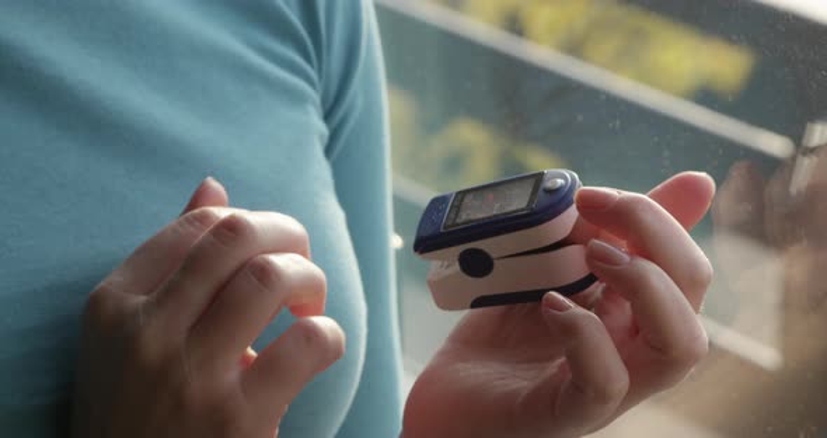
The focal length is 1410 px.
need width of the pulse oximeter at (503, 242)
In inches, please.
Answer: 1.5 in.
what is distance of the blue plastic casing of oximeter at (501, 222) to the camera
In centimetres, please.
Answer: 42.3 cm.
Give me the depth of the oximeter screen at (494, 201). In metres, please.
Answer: 0.435 m.
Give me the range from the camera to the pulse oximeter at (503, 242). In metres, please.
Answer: 0.424 m.
